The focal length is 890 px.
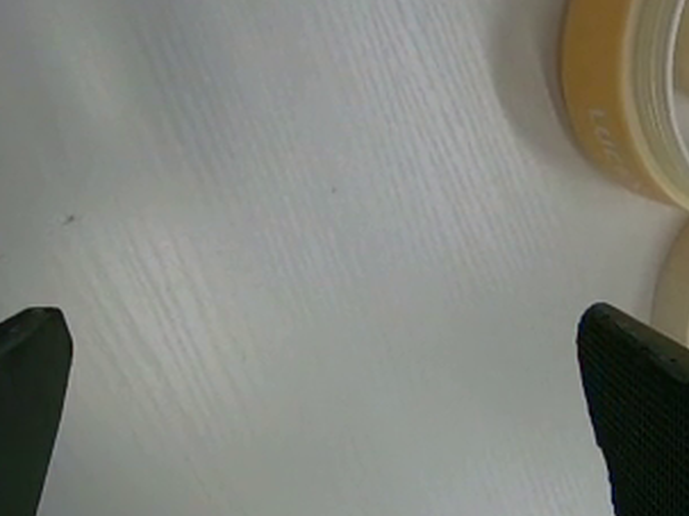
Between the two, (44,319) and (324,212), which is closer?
(44,319)

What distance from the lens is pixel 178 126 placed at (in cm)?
27.1

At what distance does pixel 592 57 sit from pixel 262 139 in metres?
0.113

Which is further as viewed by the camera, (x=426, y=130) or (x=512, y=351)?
(x=512, y=351)

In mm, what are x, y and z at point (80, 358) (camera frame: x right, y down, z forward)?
(-83, 31, 277)

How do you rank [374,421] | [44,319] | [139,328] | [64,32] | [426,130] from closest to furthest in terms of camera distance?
[44,319], [64,32], [139,328], [426,130], [374,421]

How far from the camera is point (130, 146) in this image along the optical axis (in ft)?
0.875

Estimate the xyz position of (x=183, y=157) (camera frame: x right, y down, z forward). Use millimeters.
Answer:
(-50, -31, 273)

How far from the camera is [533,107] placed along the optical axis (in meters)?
0.317

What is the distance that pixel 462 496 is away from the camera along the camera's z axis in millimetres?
347

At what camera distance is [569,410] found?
357mm

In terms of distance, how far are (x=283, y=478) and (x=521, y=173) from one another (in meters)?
0.138

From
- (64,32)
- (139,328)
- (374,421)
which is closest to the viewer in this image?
(64,32)

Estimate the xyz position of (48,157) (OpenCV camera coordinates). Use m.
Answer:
(-0.088, -0.030, 0.258)

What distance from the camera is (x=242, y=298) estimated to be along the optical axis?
292 mm

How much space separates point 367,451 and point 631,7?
0.176m

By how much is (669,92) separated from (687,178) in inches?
1.23

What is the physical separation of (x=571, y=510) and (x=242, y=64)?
22.7 cm

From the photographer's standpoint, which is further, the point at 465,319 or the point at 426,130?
the point at 465,319

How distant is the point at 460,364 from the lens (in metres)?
0.332

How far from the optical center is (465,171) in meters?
0.313

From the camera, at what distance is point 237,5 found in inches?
10.57

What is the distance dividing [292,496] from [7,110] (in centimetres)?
16.4
